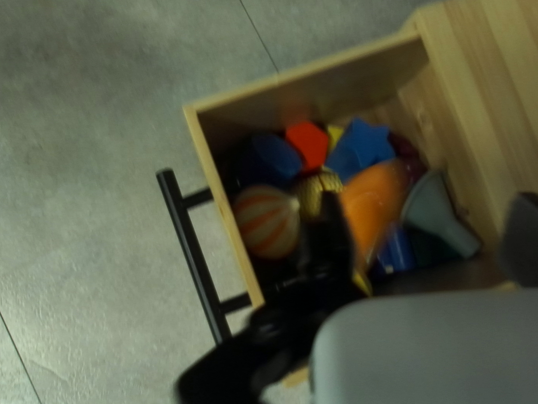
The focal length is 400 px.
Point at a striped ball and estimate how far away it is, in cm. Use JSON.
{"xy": [264, 207], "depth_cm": 27.3}
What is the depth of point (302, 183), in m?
0.296
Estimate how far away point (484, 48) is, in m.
0.219
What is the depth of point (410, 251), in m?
0.320
